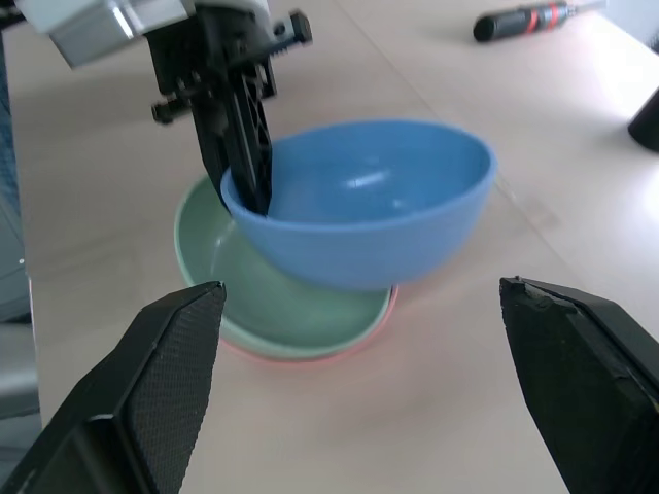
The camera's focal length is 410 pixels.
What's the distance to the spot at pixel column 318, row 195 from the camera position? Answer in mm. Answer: approximately 271 mm
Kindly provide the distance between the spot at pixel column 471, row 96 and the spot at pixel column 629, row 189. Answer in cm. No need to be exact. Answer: approximately 19 cm
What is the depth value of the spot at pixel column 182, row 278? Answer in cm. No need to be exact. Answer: approximately 29 cm
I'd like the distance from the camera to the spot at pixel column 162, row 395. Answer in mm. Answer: approximately 65 mm
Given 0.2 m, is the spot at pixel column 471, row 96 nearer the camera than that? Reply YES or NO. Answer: NO
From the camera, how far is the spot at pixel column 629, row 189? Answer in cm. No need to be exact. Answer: approximately 40 cm
